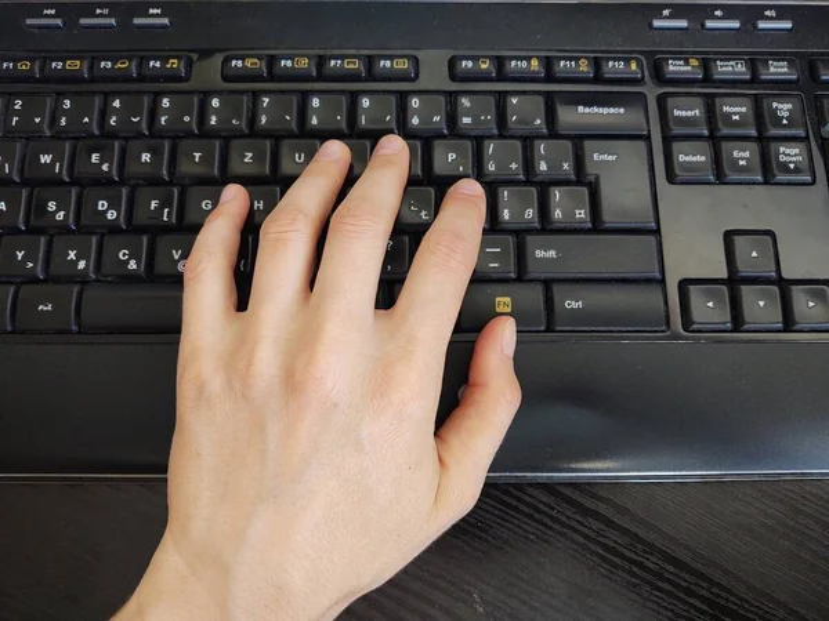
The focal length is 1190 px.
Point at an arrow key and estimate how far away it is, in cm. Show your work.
Pixel: (750, 257)
Opposite edges: (726, 244), (777, 269)
Apparent span = √((777 - 726)² + (269 - 244)²) = 57 px
Real span ≈ 2.1 cm
Distance from the camera = focal length × real span / apparent span = 1190 × 2.1 / 57 = 43.8 cm
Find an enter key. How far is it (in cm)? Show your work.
Pixel: (621, 182)
Opposite edges: (605, 141), (636, 228)
Apparent span = √((636 - 605)² + (228 - 141)²) = 92 px
Real span ≈ 3.5 cm
Distance from the camera = focal length × real span / apparent span = 1190 × 3.5 / 92 = 45.3 cm
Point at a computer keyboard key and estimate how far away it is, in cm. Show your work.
Pixel: (590, 257)
Opposite edges: (521, 255), (658, 258)
Apparent span = √((658 - 521)² + (258 - 255)²) = 137 px
Real span ≈ 5.1 cm
Distance from the camera = focal length × real span / apparent span = 1190 × 5.1 / 137 = 44.3 cm
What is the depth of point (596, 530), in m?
0.454
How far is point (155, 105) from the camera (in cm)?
46.1
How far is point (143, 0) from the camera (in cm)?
47.1
